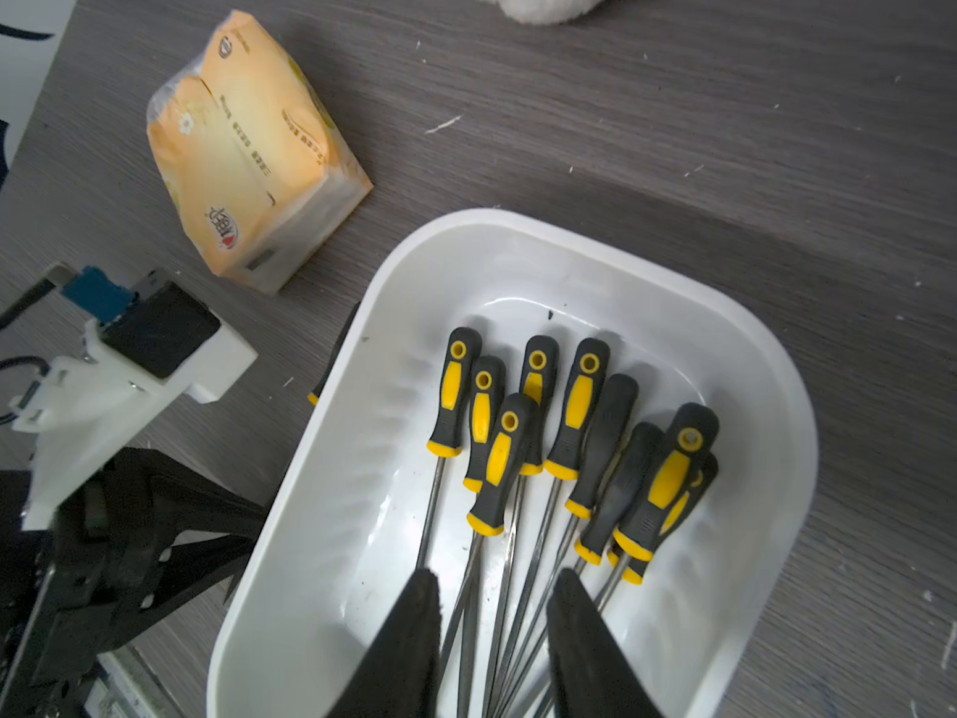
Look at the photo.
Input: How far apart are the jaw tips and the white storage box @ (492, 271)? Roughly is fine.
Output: approx. 13 cm
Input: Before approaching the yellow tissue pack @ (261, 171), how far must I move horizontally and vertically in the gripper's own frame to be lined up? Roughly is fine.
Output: left: 13 cm, then up: 7 cm
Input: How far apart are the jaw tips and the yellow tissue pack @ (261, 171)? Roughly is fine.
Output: approx. 24 cm
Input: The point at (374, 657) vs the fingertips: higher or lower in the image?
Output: lower
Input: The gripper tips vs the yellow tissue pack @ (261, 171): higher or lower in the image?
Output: lower
